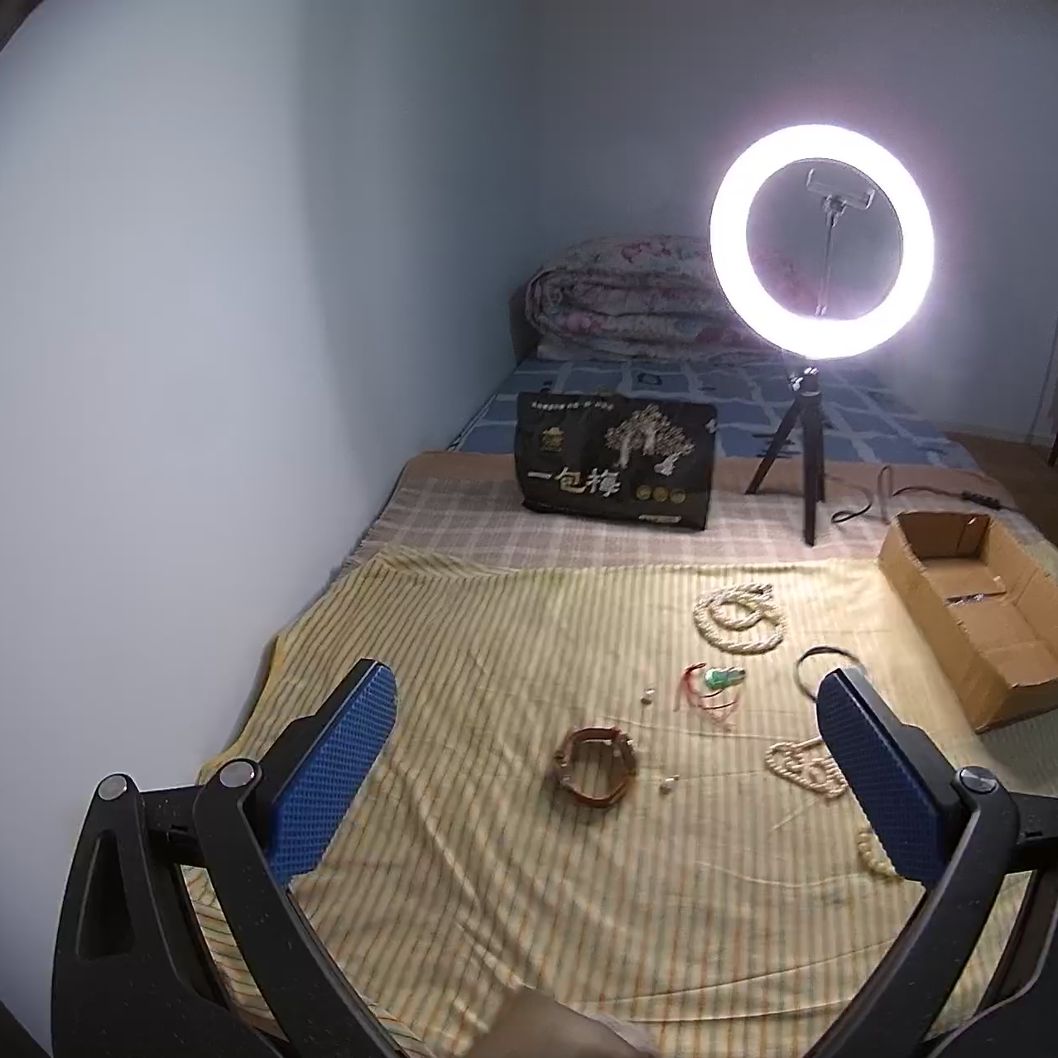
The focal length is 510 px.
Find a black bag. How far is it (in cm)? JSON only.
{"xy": [607, 457], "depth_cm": 58.9}
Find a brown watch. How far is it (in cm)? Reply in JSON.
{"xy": [616, 738], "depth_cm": 34.4}
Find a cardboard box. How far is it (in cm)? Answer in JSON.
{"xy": [1012, 641], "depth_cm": 39.7}
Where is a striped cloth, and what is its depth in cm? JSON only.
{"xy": [722, 917], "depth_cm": 24.0}
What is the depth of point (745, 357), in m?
1.270
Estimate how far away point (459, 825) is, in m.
0.296
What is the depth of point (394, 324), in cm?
63.7
